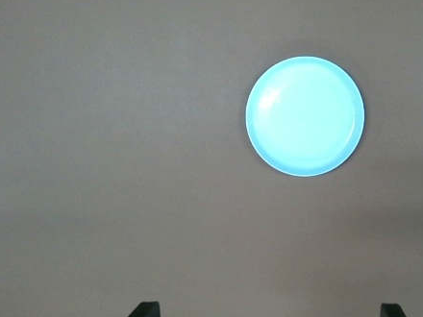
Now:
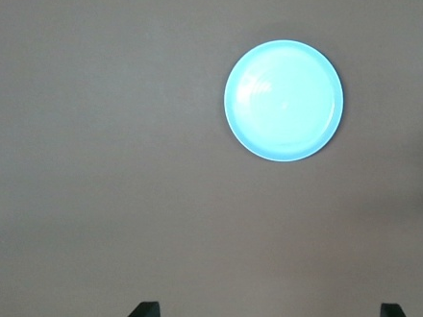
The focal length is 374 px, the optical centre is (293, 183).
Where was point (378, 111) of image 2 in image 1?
[397, 132]
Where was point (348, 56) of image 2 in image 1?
[371, 75]
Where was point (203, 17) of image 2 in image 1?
[229, 29]
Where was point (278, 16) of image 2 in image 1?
[304, 33]
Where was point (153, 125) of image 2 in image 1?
[172, 132]
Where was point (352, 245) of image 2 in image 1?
[363, 263]
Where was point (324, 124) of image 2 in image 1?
[343, 141]
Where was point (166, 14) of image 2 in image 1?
[193, 24]
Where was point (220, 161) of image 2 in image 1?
[237, 172]
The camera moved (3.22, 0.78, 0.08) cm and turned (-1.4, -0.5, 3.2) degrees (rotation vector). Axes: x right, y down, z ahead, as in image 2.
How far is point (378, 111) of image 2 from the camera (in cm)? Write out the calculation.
Same point in image 1: (397, 132)
Lens distortion: small
Corrected for the turn = (397, 132) rotated by (1.4, 0.5, -3.2) degrees = (398, 117)
Shift in x = 398 - 378 = 20 px
Pixels from centre = 398 - 293 = 105 px
Depth = (focal length · move right - pixels from centre · move ahead) / shift = (374 · 3.22 - 105 · 0.08) / 20 = (1204.28 - 8.4) / 20 = 1195.88 / 20 = 59.8 cm
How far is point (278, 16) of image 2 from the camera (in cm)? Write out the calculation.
Same point in image 1: (304, 33)
Lens distortion: small
Corrected for the turn = (304, 33) rotated by (1.4, 0.5, -3.2) degrees = (299, 22)
Shift in x = 299 - 278 = 21 px
Pixels from centre = 299 - 293 = 6 px
Depth = (focal length · move right - pixels from centre · move ahead) / shift = (374 · 3.22 - 6 · 0.08) / 21 = (1204.28 - 0.48) / 21 = 1203.8 / 21 = 57.3 cm
